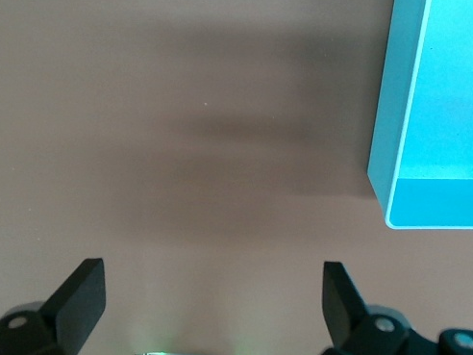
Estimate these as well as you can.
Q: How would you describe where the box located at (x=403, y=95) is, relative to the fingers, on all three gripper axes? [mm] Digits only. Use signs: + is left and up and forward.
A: (-177, 75, 221)
